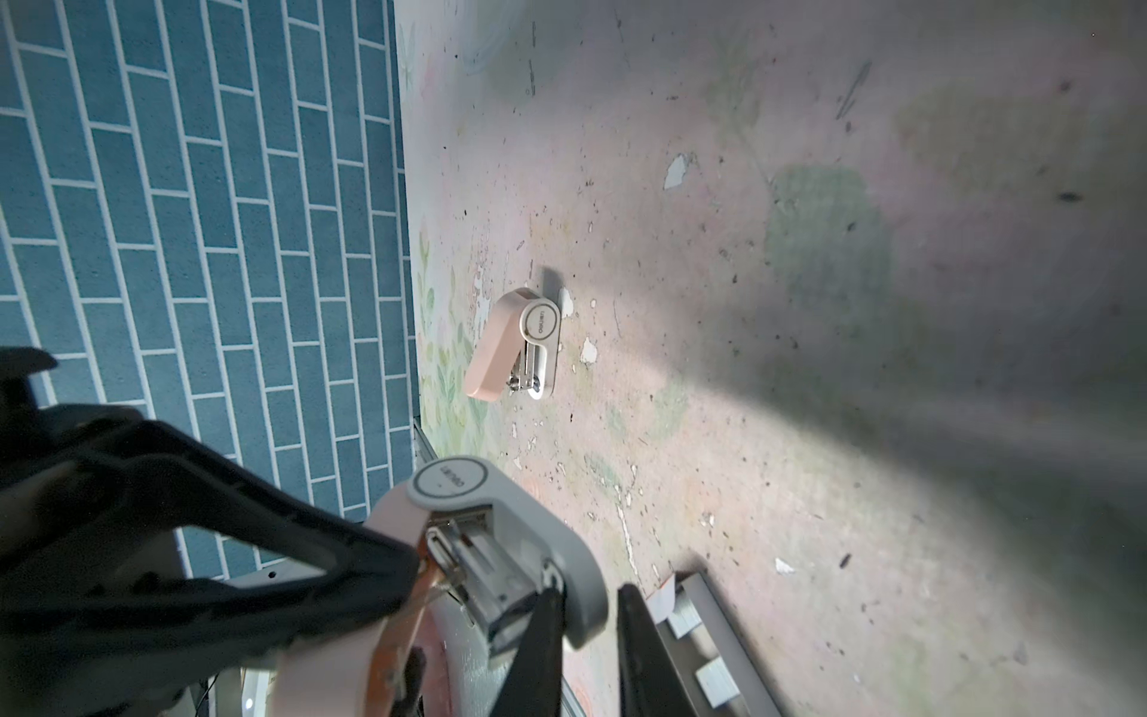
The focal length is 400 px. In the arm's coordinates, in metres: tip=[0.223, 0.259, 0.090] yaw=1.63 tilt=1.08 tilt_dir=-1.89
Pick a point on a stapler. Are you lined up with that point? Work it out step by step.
Stapler: pixel (515, 352)
Going straight down, the gripper lands at: (585, 603)
Offset right in the image ≈ -0.149 m
Offset up in the image ≈ 0.043 m
Image right, in the arm's axes = (cos(yaw), sin(yaw)) = (cos(1.63), sin(1.63)) = (-0.059, 0.998)
Image up, in the arm's axes = (-sin(yaw), cos(yaw)) = (-0.998, -0.059)
Move = offset right * image right + offset up * image up = -0.149 * (-0.059, 0.998) + 0.043 * (-0.998, -0.059) = (-0.034, -0.151) m
Target = tip + move = (0.223, 0.259) + (-0.034, -0.151) = (0.189, 0.108) m
Length of the move = sqrt((-0.034)^2 + (-0.151)^2) = 0.155 m
Lined up (within 0.02 m)? 0.155 >= 0.02, so no
